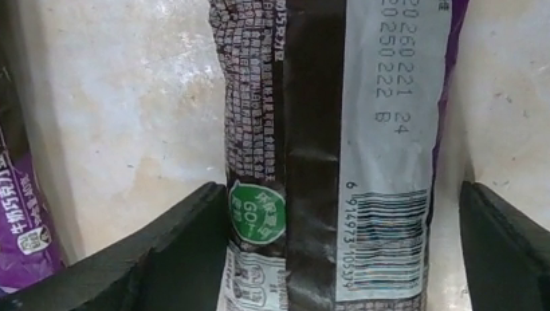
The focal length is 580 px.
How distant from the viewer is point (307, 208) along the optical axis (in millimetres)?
135

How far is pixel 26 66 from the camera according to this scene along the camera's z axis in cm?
15.8

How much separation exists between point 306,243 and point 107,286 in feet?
0.198

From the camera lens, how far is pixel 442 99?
12.5 centimetres

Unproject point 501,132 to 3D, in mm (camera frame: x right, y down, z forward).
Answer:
(55, -6, 136)

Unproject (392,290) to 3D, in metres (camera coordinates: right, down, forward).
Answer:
(0.029, 0.033, 0.142)

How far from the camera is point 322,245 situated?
139 millimetres

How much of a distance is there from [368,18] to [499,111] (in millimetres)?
44

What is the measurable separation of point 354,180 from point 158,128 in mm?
57

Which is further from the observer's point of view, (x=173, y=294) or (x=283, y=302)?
(x=283, y=302)

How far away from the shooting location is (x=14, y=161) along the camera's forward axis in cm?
15.7

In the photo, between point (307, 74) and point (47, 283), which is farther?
point (307, 74)

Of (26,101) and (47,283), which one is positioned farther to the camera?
(26,101)

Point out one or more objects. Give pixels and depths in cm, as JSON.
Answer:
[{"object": "dark brown candy bag", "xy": [334, 138], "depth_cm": 12.7}]

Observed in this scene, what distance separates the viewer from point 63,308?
78 millimetres

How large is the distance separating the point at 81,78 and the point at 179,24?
32mm

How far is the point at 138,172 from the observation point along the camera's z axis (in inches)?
6.57

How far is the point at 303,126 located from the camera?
127 mm
